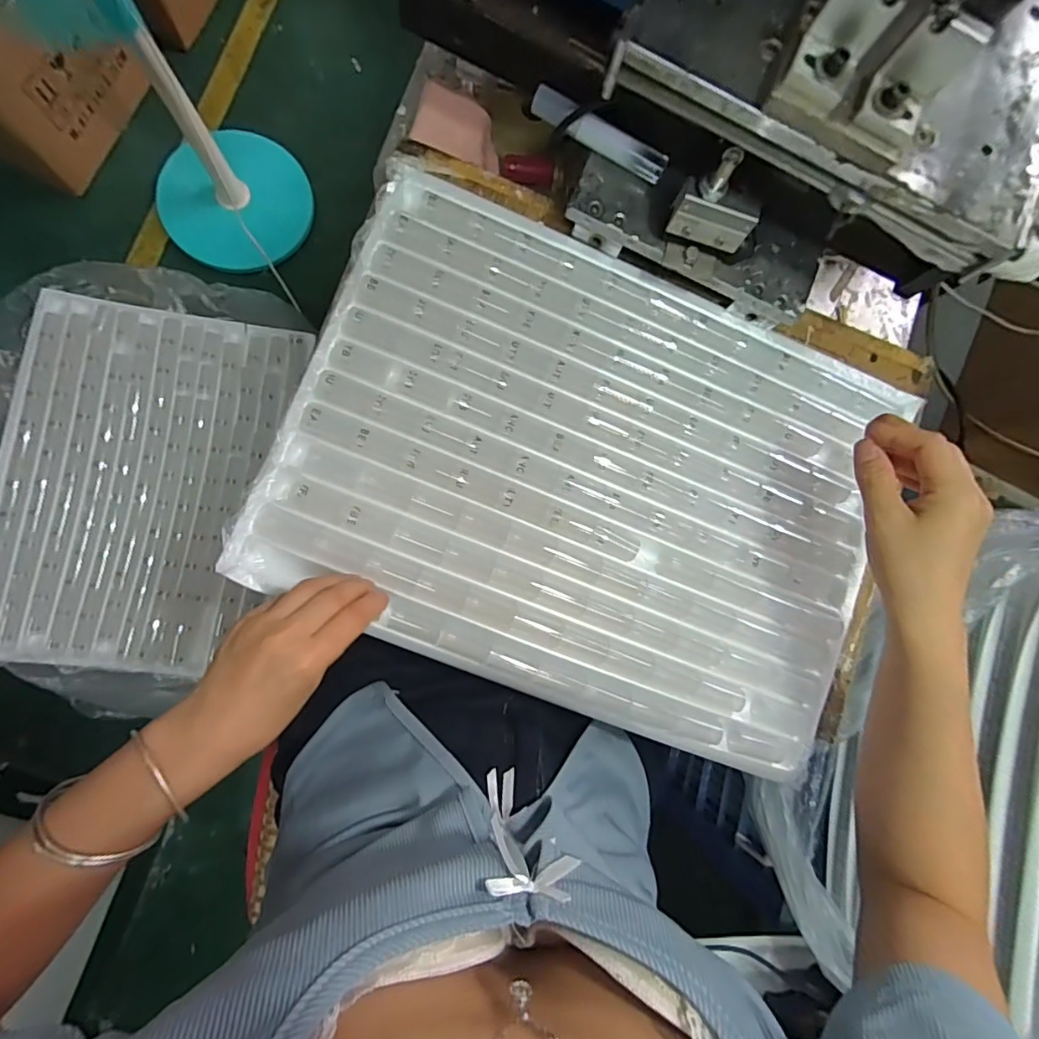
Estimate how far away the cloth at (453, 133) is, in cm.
46.4
